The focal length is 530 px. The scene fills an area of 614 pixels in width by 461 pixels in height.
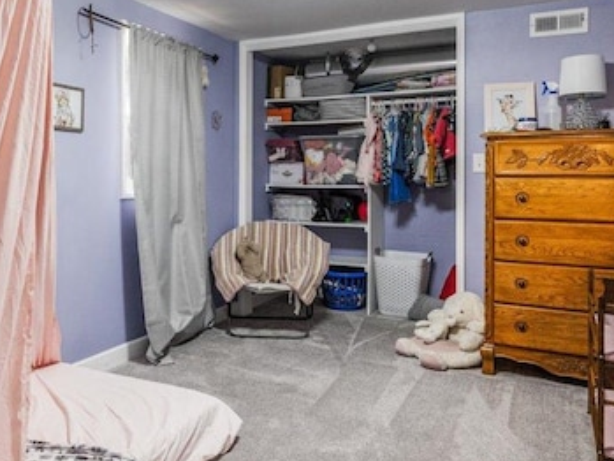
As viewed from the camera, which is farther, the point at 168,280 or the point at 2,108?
the point at 168,280

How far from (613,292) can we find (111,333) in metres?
2.70

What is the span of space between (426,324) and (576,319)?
3.43 feet

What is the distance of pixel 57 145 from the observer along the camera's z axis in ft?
9.19

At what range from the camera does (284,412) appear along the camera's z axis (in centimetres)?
265

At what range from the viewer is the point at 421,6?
3581mm

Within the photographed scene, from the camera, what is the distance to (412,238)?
15.8 feet

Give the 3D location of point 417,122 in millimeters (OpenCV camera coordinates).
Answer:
(864, -871, 4229)

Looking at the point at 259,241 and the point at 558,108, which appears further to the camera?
the point at 259,241

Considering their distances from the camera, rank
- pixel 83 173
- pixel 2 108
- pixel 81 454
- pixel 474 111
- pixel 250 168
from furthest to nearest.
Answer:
pixel 250 168 → pixel 474 111 → pixel 83 173 → pixel 81 454 → pixel 2 108

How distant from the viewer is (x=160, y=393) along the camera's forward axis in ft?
7.08

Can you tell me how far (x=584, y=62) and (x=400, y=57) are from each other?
167 centimetres

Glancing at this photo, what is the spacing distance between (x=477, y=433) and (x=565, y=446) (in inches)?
13.5

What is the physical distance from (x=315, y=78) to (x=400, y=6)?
1311mm

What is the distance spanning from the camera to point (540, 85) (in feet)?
12.1

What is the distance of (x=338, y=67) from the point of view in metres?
4.82

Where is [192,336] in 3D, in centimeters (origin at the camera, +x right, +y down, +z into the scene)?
(-83, 75, 379)

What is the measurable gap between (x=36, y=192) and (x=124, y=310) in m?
2.40

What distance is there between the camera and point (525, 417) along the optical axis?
2704 mm

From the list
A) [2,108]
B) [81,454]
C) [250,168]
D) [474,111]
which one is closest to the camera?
[2,108]

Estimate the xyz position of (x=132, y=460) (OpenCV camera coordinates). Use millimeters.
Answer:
(-562, 726, 1709)

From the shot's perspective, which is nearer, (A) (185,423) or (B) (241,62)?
(A) (185,423)

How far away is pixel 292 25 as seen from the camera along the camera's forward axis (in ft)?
13.0
